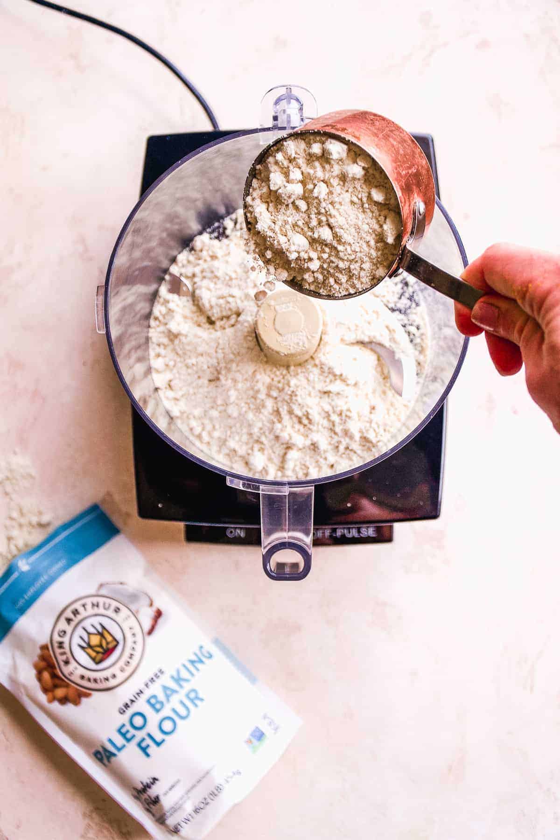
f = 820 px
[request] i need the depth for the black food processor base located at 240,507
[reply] 48.7 cm.
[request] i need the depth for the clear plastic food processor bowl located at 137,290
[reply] 48.1 cm.
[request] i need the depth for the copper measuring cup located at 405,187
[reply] 38.0 cm.
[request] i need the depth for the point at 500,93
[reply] 54.4 cm.
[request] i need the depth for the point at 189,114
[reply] 54.8 cm.
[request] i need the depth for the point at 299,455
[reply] 45.5 cm.
